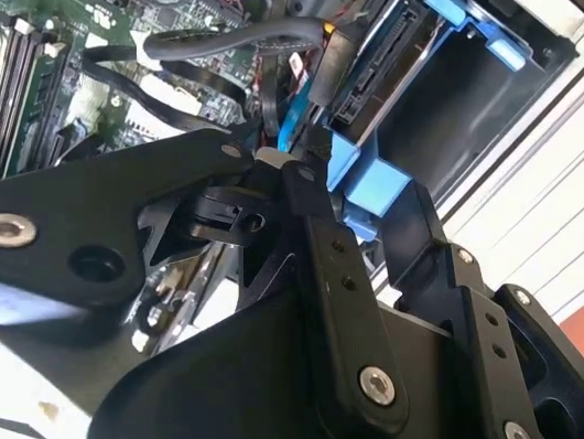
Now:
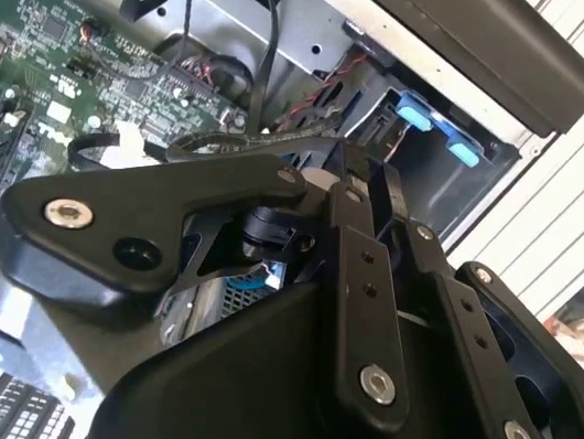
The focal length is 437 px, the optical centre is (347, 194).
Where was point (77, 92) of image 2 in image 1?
[112, 22]
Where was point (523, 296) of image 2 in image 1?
out of view
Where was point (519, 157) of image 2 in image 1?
[576, 55]
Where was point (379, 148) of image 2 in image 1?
[406, 51]
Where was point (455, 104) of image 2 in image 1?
out of view
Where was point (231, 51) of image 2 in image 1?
out of view
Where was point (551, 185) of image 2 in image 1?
out of view
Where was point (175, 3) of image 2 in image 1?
out of view
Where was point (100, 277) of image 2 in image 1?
on the gripper
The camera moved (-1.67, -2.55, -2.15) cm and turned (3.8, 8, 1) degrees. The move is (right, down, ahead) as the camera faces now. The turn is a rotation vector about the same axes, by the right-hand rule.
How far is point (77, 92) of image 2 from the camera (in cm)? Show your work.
Match in image 1: (112, 22)
Lens distortion: small
Without the rotation = (112, 22) rotated by (-3.8, -8, -1) degrees = (31, 46)
Shift in x = 31 − 77 = -46 px
Pixels from centre = 31 − 347 = -316 px
Depth = (focal length × move right − pixels from centre × move ahead) / shift = (437 × (-1.67) − (-316) × (-2.15)) / (-46) = (-729.79 − 679.4) / (-46) = -1409.19 / (-46) = 30.6 cm
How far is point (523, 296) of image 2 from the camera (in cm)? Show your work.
Match in image 1: out of view, so can't triangulate
Depth by eye ≈ 47.0 cm
